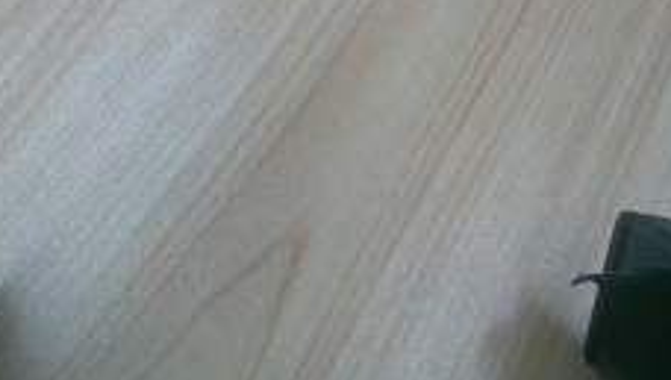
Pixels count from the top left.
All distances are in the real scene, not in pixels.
(1) How far from pixel (257,175) is pixel (66,349)? Tell me briefly.
Solution: roughly 4.1 cm
(2) Of pixel (66,349) and pixel (389,75), which one is farther from the camera? Tell me briefly.
Solution: Pixel (389,75).
(3) Is pixel (625,225) at a shallower depth than pixel (4,25)?
Solution: yes
